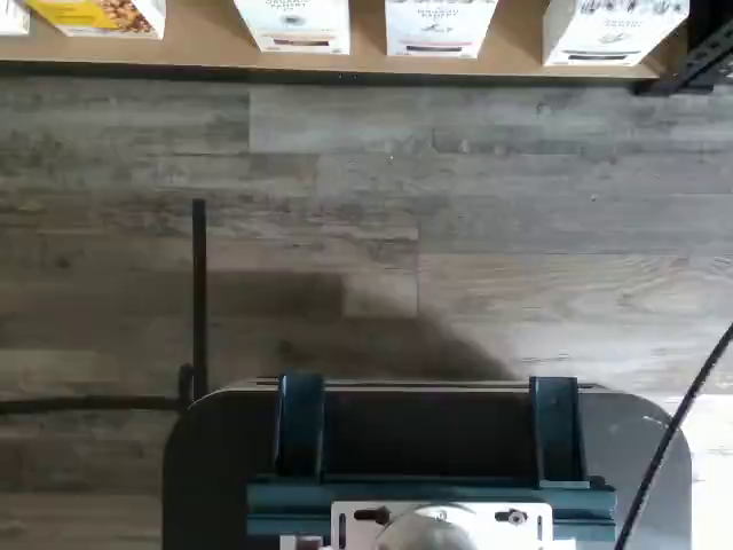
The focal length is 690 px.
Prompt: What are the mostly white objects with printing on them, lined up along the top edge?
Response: Cartons or boxes

Prompt: Is the camera more than 200 centimeters away from the dark mount at pixel <424, 457>? Return JSON.
Response: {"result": false}

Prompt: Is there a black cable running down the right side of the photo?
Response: Yes, a black cable runs down the right side.

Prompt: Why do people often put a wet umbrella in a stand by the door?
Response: It keeps the dripping water from spreading through the house.

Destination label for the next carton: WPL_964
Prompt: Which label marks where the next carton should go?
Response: WPL_964

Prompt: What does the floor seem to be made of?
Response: Wood or wood-look planks

